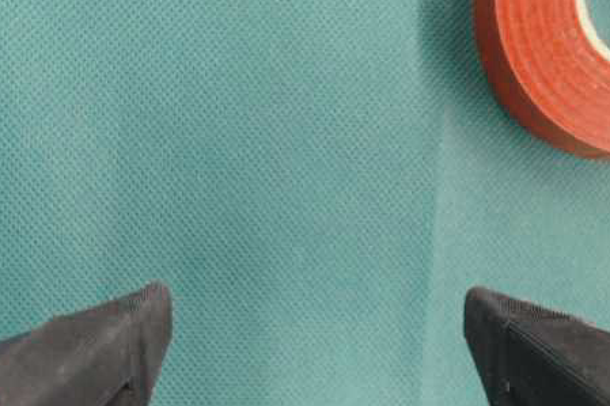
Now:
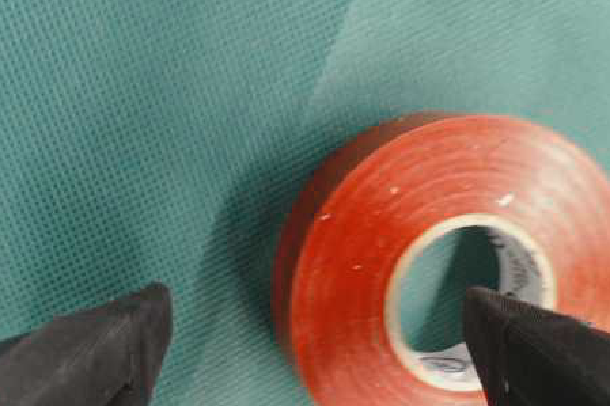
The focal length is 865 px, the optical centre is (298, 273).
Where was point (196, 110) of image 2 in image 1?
out of view
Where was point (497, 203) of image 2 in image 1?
out of view
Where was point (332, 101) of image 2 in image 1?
out of view
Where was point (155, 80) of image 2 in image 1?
out of view
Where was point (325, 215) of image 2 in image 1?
out of view
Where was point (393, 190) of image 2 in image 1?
out of view
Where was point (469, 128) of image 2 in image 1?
out of view
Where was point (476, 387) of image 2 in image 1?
out of view
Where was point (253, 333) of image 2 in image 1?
[476, 97]
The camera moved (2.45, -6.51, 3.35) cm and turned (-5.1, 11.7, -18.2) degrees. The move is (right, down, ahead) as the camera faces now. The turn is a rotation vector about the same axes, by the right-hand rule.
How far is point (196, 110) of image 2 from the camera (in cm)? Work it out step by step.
Match in image 1: out of view, so can't triangulate
Depth ≈ 16.6 cm
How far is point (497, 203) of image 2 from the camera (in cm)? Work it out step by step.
Match in image 1: out of view, so can't triangulate
Depth ≈ 16.8 cm
